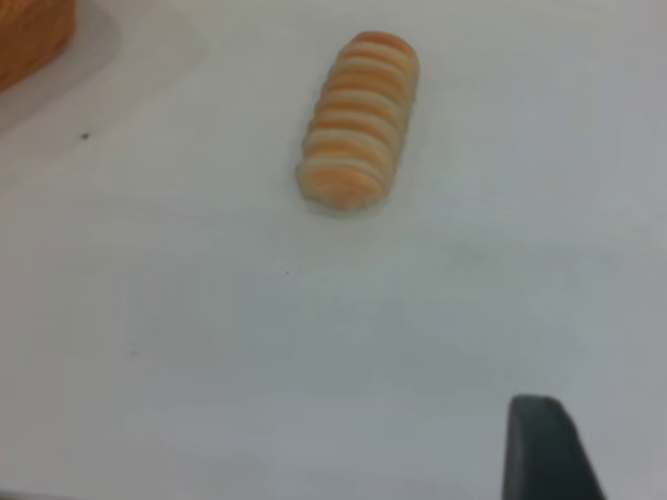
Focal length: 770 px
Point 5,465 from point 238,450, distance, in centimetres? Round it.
12 cm.
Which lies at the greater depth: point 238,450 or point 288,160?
Point 288,160.
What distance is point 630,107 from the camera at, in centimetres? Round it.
54 cm.
